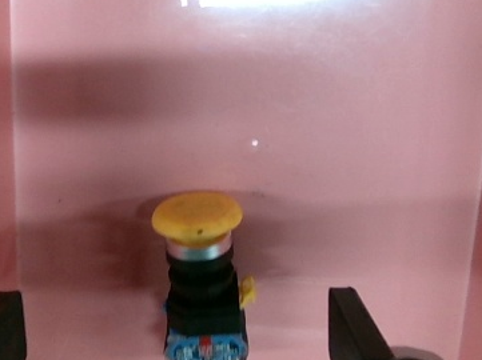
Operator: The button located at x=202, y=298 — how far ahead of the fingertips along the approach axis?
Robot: approx. 55 mm
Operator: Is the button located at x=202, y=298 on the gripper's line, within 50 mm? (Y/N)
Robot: Y
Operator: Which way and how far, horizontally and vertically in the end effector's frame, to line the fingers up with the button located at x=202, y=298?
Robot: right by 7 mm; down by 26 mm
